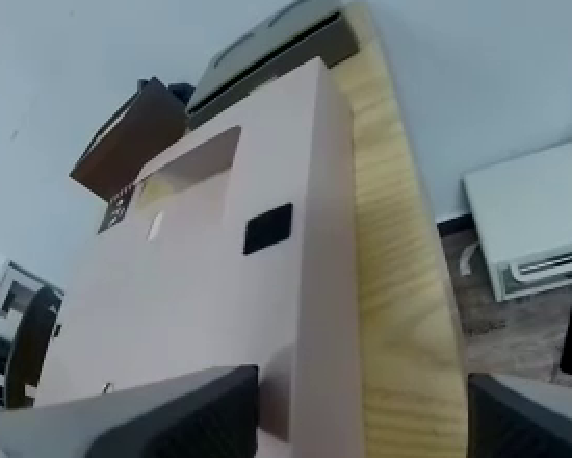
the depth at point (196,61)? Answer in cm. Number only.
55.8
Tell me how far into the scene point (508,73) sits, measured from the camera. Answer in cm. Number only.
46.1
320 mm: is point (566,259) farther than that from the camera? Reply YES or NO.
YES
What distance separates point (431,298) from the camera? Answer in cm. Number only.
14.4
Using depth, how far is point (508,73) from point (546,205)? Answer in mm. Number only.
286
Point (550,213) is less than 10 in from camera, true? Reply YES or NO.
NO
